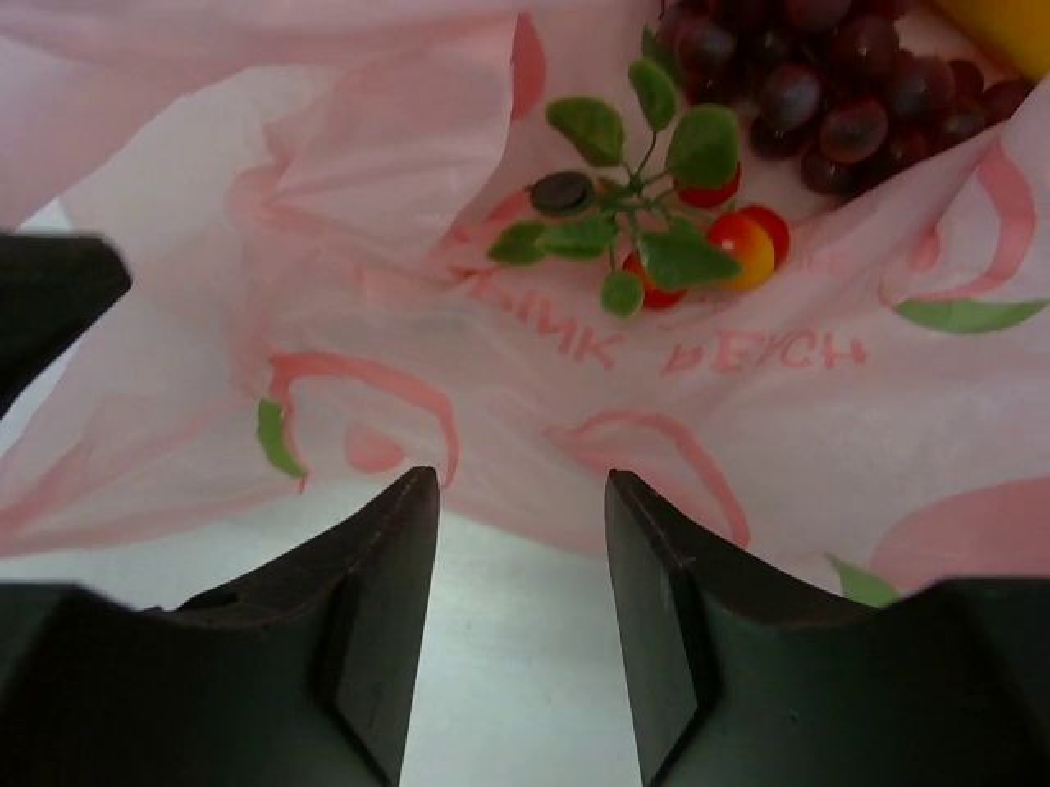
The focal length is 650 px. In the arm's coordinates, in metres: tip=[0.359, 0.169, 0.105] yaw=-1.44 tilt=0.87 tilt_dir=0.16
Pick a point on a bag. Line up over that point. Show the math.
Bag: at (410, 328)
Where the gripper would land: (529, 457)
Offset right in the picture ≈ -0.039 m
Offset up in the picture ≈ 0.042 m
Picture right, in the arm's axes = (cos(yaw), sin(yaw)) = (cos(-1.44), sin(-1.44)) = (0.130, -0.991)
Picture up, in the arm's axes = (-sin(yaw), cos(yaw)) = (0.991, 0.130)
Move = offset right · picture right + offset up · picture up = -0.039 · (0.130, -0.991) + 0.042 · (0.991, 0.130) = (0.037, 0.044) m
Target = tip + move = (0.359, 0.169) + (0.037, 0.044) = (0.396, 0.213) m
Length of the move = √(0.037² + 0.044²) = 0.057 m
Lined up already (within 0.02 m)? 0.057 ≥ 0.02, so no
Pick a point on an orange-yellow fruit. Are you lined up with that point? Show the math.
Orange-yellow fruit: at (1009, 25)
Where the gripper would land: (529, 457)
Offset right in the picture ≈ 0.164 m
Offset up in the picture ≈ 0.145 m
Picture right, in the arm's axes = (cos(yaw), sin(yaw)) = (cos(-1.44), sin(-1.44)) = (0.130, -0.991)
Picture up, in the arm's axes = (-sin(yaw), cos(yaw)) = (0.991, 0.130)
Move = offset right · picture right + offset up · picture up = 0.164 · (0.130, -0.991) + 0.145 · (0.991, 0.130) = (0.165, -0.144) m
Target = tip + move = (0.359, 0.169) + (0.165, -0.144) = (0.524, 0.025) m
Length of the move = √(0.165² + (-0.144)²) = 0.219 m
Lined up (within 0.02 m)? 0.219 ≥ 0.02, so no
